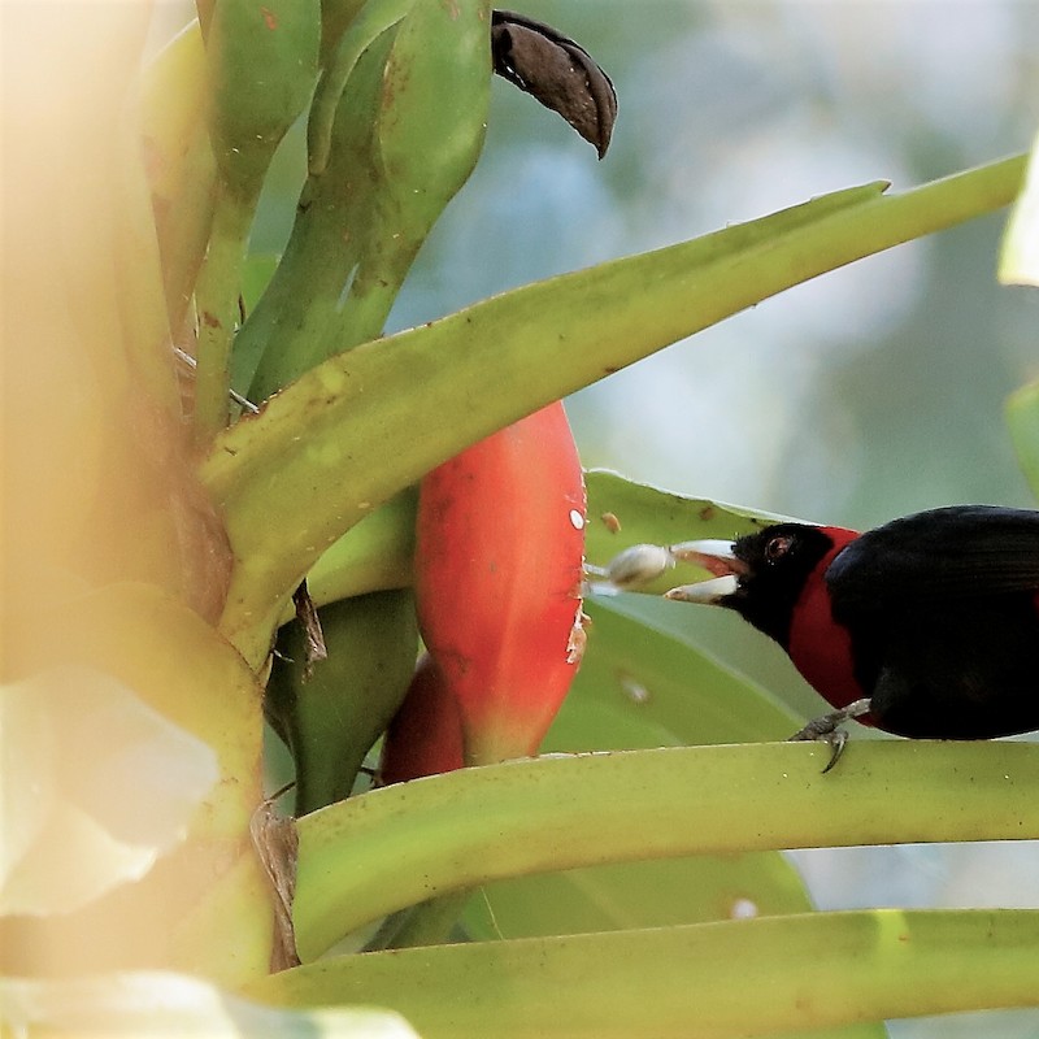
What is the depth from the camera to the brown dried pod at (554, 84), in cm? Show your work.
Opposite edges: (491, 18), (615, 121)
Real size parallel to the image plane ≈ 4.0 cm
Apparent size = sqrt((615 - 491)^2 + (121 - 18)^2) = 161 px
Focal length ≈ 23600 px
Distance from the camera = focal length * real size / apparent size = 23600 * 4.0 / 161 = 586.3 cm
